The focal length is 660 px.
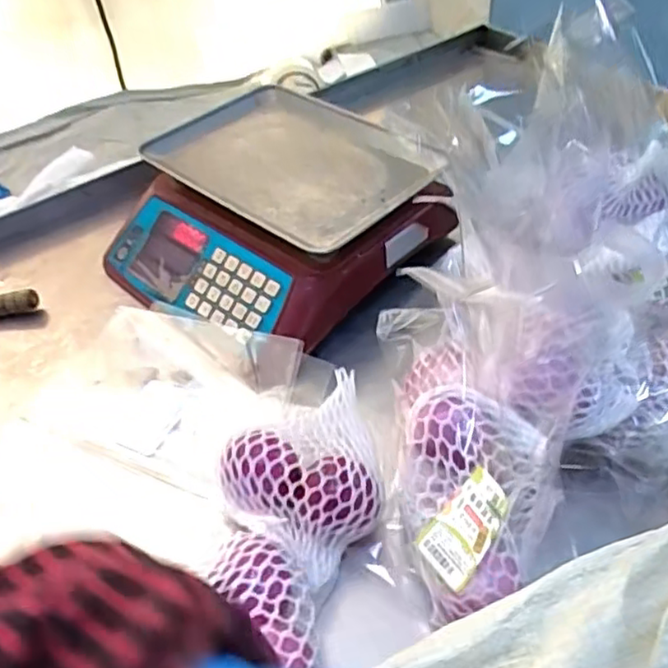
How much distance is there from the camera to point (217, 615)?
10.41 inches

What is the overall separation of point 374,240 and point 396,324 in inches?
4.40

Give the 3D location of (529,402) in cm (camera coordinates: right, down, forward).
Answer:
(15.4, 5.4, 51.8)

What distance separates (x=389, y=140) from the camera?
80.2 centimetres

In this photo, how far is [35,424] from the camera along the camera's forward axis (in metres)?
0.665

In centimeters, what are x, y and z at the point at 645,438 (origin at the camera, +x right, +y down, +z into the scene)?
(25.9, 8.6, 54.7)

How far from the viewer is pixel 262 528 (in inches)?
20.16

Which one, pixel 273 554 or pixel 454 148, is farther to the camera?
pixel 454 148

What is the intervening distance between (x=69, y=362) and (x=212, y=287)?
0.179m

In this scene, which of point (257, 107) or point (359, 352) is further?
point (257, 107)

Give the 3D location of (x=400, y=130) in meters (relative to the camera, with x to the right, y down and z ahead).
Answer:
(0.076, -0.233, 0.753)

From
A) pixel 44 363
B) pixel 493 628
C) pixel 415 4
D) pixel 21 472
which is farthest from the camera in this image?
pixel 415 4

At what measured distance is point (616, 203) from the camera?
625 millimetres

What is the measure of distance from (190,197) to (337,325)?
234mm

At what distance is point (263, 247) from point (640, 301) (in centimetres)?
38.0

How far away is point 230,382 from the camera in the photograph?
703 millimetres

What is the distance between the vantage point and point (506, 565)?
479 millimetres

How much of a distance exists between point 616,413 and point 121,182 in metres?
0.709

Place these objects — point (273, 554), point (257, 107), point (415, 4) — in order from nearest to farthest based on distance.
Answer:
point (273, 554) → point (257, 107) → point (415, 4)

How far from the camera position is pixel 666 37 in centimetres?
151.6

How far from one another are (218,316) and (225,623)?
483mm

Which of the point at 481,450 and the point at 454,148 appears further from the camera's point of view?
the point at 454,148

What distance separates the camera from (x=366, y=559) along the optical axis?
55.8 centimetres
